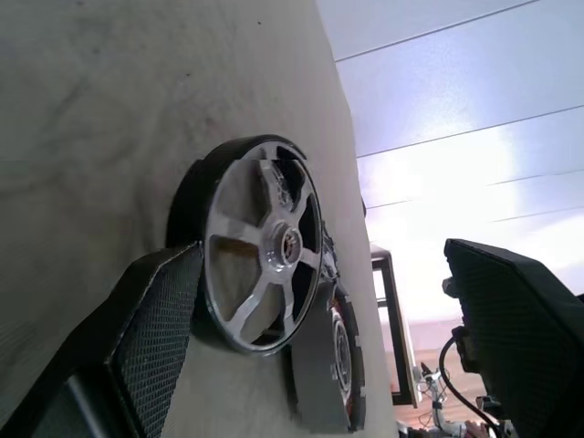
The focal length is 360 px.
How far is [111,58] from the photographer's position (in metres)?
0.117

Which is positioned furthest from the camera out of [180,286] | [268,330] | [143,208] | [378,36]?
[378,36]

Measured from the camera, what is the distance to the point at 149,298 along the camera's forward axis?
67 mm

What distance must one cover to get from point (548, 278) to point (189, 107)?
0.469ft

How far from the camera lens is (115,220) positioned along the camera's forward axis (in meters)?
0.107

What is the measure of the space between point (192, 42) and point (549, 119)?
1.051 meters

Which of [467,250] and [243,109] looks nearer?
[467,250]

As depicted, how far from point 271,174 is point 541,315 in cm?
12.0

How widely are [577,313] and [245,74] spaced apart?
213 millimetres

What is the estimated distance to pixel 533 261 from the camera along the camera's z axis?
0.248 ft

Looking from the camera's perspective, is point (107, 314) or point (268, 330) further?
point (268, 330)

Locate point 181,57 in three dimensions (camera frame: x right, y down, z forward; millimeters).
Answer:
(-48, -73, 157)

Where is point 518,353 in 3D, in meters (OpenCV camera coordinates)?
(0.045, 0.026, 0.070)

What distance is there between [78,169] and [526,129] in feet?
3.676

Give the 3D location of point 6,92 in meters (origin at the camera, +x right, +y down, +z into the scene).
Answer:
(-0.067, -0.031, 0.084)

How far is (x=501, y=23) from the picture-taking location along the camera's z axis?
2.514ft

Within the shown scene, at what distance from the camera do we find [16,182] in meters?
0.082

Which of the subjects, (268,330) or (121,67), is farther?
(268,330)

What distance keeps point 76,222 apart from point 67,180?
11 mm

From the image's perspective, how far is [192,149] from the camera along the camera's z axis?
150mm

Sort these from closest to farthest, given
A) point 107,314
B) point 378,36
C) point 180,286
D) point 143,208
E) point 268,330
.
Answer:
point 107,314
point 180,286
point 143,208
point 268,330
point 378,36

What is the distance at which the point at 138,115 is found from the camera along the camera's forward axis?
124mm

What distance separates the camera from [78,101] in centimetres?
10.2
